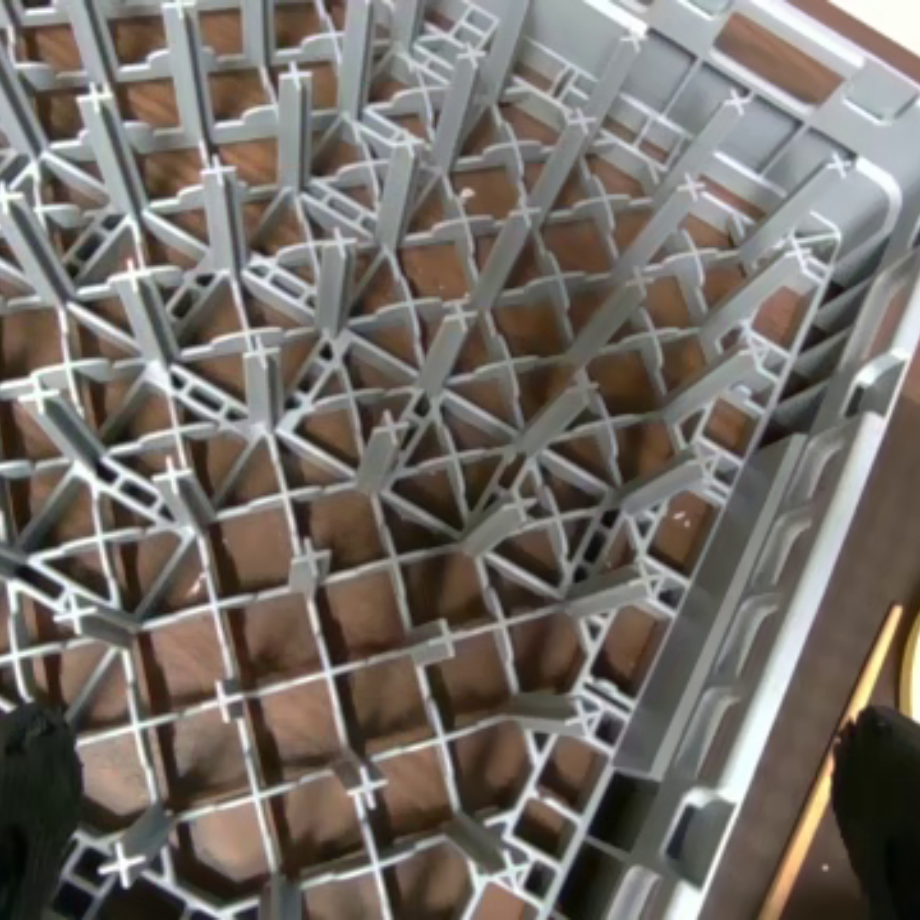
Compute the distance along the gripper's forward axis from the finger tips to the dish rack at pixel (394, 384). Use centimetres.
29.1 cm.
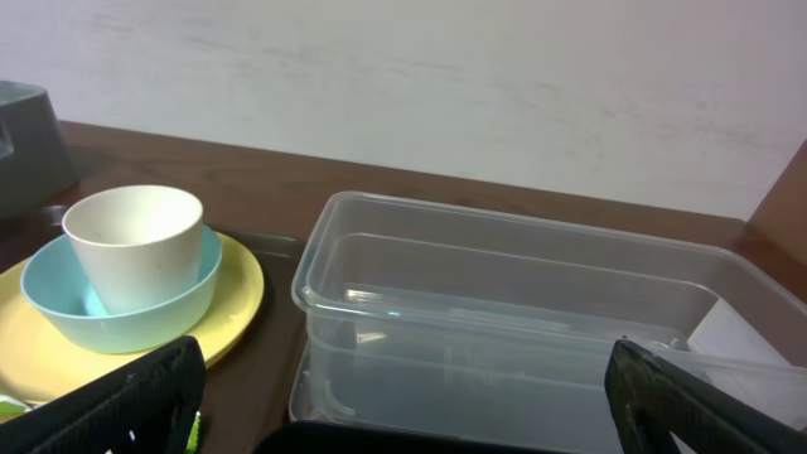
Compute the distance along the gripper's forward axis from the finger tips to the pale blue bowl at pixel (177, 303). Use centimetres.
14.3 cm.
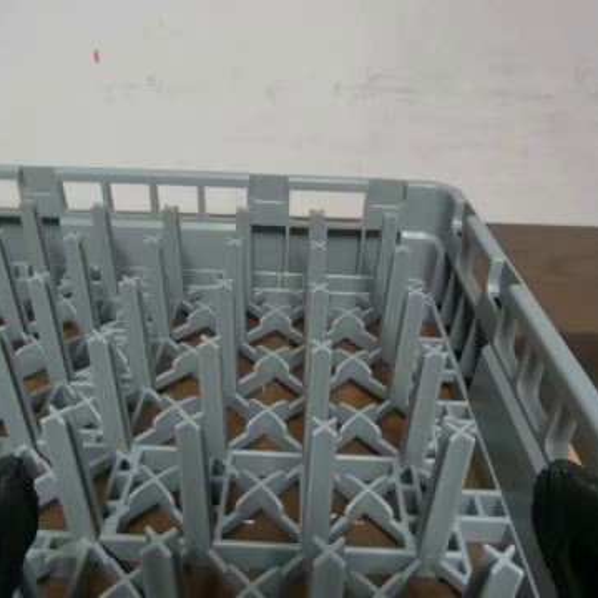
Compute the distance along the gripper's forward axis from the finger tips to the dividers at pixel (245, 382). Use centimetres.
21.7 cm.
